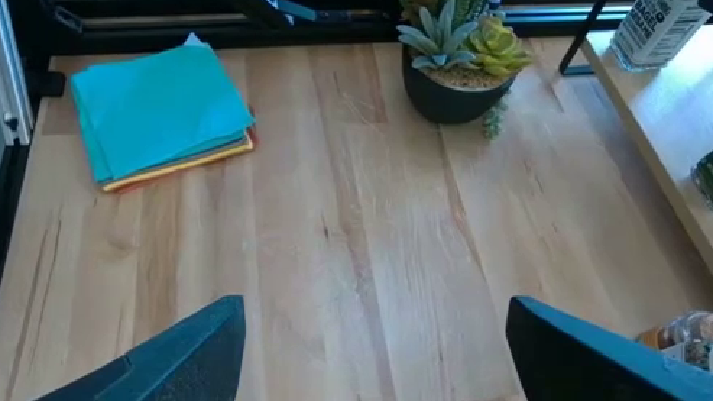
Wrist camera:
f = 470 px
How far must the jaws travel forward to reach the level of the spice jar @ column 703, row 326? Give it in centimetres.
15.8
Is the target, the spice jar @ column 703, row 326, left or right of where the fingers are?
right
